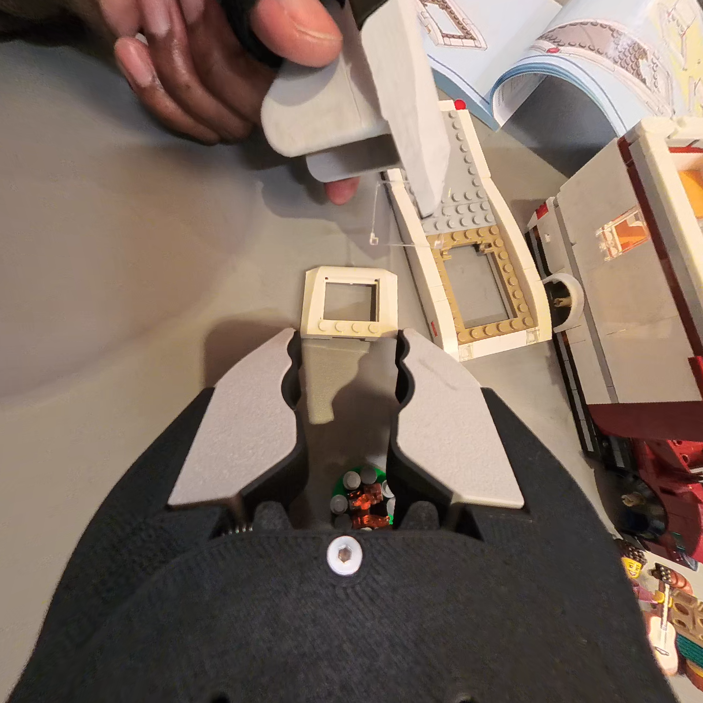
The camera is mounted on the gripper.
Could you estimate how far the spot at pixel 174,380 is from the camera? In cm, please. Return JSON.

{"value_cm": 13.9}

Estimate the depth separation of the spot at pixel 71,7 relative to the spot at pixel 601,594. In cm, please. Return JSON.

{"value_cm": 8.2}

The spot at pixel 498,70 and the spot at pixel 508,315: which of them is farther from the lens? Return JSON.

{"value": "spot at pixel 498,70"}

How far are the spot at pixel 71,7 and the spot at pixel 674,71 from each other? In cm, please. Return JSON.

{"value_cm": 32.4}

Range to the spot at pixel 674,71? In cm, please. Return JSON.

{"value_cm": 17.9}

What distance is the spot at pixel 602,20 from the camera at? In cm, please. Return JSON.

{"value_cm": 16.3}

